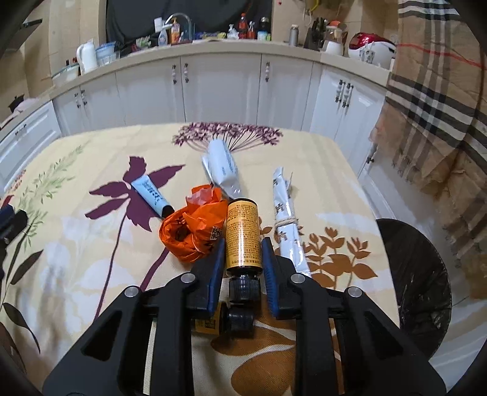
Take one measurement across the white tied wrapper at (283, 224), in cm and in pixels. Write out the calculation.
Actual span ≈ 1.8 cm
Endpoints: (275, 226), (296, 221)
Span in pixels = sqrt((296 - 275)^2 + (226 - 221)^2) = 22 px
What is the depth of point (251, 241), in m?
0.115
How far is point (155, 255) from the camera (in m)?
0.138
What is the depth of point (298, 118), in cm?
107.5
